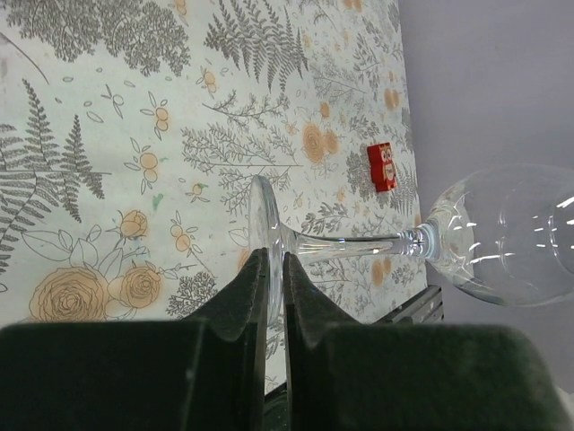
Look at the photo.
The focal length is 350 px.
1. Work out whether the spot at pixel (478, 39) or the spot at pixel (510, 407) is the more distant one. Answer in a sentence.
Depth comparison of the spot at pixel (478, 39) and the spot at pixel (510, 407): the farther is the spot at pixel (478, 39).
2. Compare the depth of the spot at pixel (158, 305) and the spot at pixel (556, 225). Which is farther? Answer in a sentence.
Depth comparison of the spot at pixel (158, 305) and the spot at pixel (556, 225): the farther is the spot at pixel (158, 305).
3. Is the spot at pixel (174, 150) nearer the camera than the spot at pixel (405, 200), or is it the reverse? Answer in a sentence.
Between the spot at pixel (174, 150) and the spot at pixel (405, 200), the one more in the foreground is the spot at pixel (174, 150).
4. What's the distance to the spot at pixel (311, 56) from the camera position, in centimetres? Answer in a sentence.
The distance between the camera and the spot at pixel (311, 56) comes out to 41.2 centimeters.
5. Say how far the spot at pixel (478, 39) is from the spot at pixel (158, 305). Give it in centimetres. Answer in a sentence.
The segment joining the spot at pixel (478, 39) and the spot at pixel (158, 305) has a length of 74.7 centimeters.
